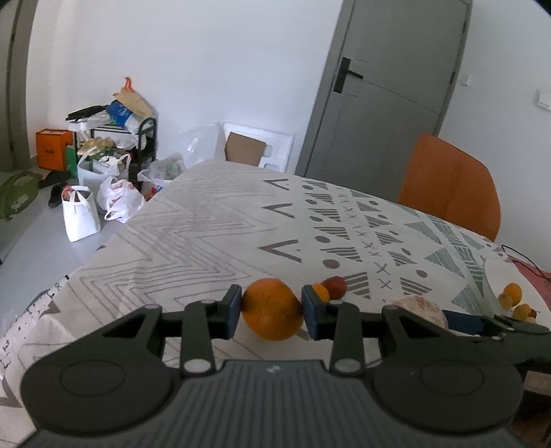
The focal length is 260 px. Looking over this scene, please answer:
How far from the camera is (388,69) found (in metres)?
1.246

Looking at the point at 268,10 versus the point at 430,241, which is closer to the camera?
the point at 430,241

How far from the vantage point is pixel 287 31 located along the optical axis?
118.7 centimetres

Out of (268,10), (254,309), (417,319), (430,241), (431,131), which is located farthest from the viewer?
(431,131)

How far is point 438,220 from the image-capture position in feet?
1.518

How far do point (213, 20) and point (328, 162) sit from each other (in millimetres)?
1208

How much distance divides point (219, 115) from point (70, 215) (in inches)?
42.22

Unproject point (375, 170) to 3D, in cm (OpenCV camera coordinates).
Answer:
(69.2, -40.8, 161.7)

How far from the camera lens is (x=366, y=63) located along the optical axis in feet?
4.090

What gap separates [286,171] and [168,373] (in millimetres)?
1683

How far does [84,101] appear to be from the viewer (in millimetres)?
1399

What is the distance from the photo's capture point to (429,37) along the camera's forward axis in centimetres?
106.7

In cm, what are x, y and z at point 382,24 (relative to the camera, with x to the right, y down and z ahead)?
(66.6, -126.3, 108.2)

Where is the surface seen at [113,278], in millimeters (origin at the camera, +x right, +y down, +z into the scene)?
(-134, 40, 182)

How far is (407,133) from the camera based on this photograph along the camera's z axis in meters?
1.453

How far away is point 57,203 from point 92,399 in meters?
1.892

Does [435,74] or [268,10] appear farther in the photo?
[435,74]

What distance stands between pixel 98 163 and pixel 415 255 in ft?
5.251

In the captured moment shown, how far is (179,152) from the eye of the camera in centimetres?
147.0

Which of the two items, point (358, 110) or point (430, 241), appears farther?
point (358, 110)

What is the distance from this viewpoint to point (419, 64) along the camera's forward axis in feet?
3.903

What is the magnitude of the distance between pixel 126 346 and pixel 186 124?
1729 mm

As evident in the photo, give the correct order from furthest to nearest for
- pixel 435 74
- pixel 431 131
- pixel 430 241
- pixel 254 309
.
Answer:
pixel 431 131
pixel 435 74
pixel 430 241
pixel 254 309
